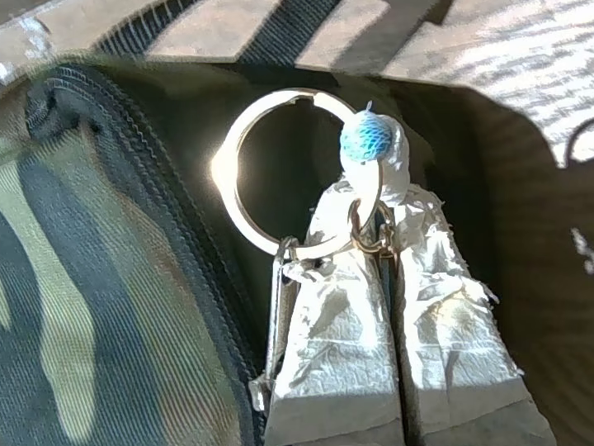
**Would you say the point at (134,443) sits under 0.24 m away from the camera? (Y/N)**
Y

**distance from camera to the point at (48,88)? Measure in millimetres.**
131 mm

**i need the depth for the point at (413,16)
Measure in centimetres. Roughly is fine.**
24 cm

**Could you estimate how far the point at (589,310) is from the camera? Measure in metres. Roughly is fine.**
0.20 m

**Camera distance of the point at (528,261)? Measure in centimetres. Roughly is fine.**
22 cm

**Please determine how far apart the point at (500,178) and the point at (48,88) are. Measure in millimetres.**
170 mm

